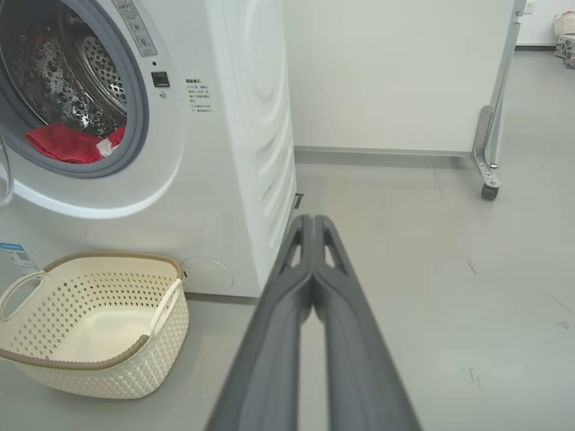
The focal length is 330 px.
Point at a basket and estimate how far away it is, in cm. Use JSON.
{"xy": [91, 335], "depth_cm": 65.1}
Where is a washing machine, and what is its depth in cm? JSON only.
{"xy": [148, 45], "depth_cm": 42.8}
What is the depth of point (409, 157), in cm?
119.2
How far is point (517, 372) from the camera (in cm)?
56.3
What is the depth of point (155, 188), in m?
0.558
